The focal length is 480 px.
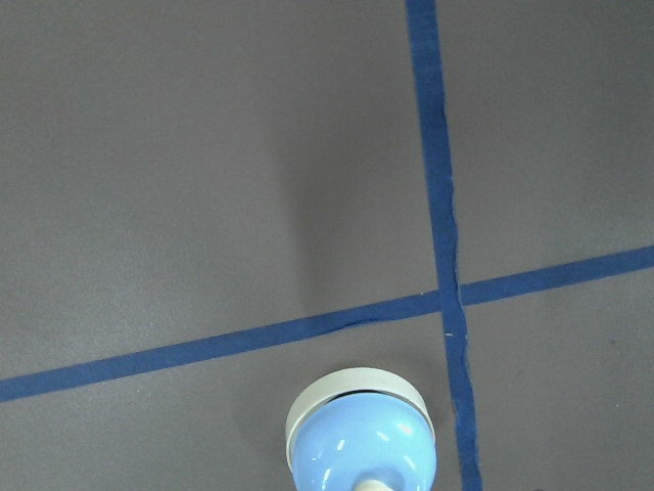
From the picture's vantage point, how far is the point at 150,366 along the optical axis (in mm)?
198

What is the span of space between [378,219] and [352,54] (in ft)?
0.20

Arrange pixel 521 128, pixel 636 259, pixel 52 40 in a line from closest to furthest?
pixel 52 40 < pixel 521 128 < pixel 636 259

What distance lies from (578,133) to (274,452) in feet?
0.61

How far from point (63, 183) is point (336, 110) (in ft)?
0.33

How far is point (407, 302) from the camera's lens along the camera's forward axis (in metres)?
0.20

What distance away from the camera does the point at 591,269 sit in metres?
0.20

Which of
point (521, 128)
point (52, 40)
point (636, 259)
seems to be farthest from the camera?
point (636, 259)

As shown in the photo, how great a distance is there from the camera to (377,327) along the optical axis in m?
0.20

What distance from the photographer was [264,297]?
192 millimetres

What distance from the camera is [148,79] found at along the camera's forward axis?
16.1 cm

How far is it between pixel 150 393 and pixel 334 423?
0.08m

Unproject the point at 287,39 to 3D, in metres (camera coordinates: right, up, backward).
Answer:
(-0.013, 0.071, -0.161)

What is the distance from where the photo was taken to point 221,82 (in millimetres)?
163

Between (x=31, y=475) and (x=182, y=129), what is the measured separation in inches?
6.63

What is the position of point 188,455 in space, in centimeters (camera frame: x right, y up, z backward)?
(-6.2, -9.3, -21.3)

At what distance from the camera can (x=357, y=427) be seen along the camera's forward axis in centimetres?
17.9

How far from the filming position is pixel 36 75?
6.22 inches

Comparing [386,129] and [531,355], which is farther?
[531,355]

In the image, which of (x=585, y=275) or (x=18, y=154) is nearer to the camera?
(x=18, y=154)

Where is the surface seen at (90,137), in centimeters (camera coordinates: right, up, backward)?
(-8.3, 3.9, -16.6)

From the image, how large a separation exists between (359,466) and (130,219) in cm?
12.4
